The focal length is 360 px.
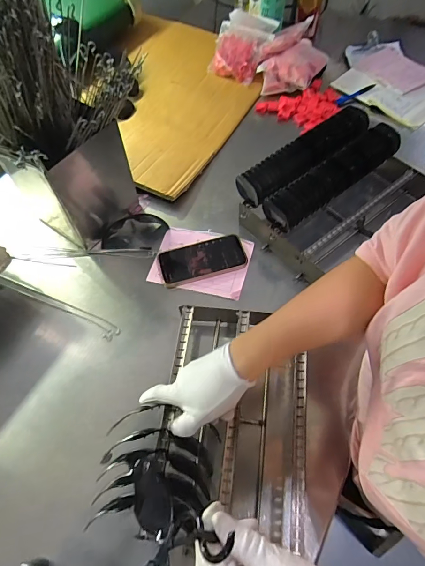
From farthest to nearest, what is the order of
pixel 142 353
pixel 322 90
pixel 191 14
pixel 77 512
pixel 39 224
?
pixel 191 14
pixel 322 90
pixel 39 224
pixel 142 353
pixel 77 512

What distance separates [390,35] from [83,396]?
119.2cm

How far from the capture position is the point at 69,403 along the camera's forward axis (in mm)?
555

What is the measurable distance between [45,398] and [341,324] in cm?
44.8

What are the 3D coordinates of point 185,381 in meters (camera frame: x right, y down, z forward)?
(-0.032, 0.118, 0.433)

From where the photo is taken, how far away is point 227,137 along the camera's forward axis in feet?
2.80

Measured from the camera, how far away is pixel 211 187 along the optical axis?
79.6 cm

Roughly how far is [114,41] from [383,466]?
1.19 meters

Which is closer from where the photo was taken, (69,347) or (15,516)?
(15,516)

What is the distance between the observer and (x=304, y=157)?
0.66m

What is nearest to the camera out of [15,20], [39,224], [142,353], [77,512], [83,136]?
[15,20]

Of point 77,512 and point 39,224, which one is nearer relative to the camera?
point 77,512

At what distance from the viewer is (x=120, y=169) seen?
0.74m

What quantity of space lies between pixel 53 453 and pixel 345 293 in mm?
466

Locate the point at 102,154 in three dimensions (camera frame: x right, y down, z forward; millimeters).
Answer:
(-215, -249, 703)

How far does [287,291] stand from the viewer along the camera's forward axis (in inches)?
28.86

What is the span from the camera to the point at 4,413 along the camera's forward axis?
1.824 feet

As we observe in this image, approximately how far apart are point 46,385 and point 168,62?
873mm

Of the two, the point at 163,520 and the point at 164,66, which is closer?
the point at 163,520

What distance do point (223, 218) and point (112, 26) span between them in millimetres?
690

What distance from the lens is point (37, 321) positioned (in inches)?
24.50

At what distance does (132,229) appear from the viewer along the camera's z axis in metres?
0.72

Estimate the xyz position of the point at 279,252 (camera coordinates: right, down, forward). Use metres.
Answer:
(0.122, -0.056, 0.658)
